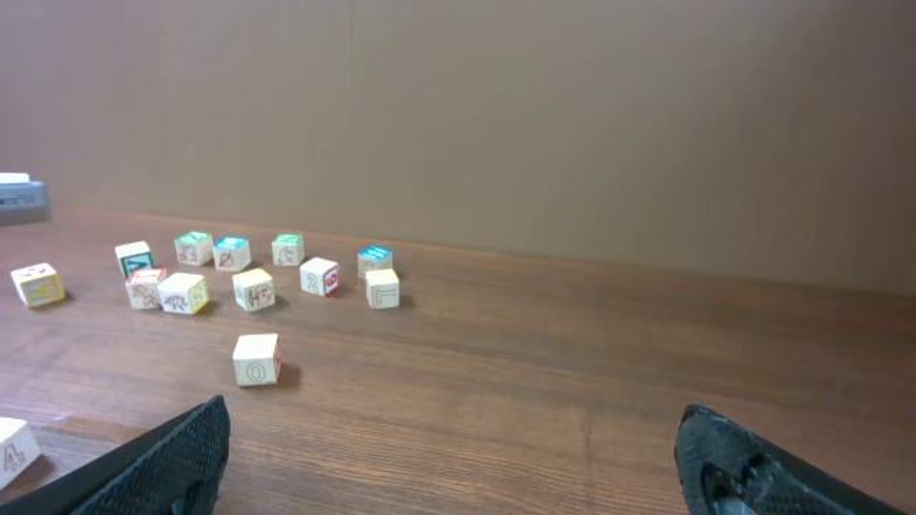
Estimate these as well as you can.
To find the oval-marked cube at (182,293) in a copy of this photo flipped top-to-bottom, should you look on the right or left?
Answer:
left
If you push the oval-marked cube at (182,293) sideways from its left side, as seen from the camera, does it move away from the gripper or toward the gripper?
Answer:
toward the gripper
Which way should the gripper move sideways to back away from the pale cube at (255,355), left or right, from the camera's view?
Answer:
right
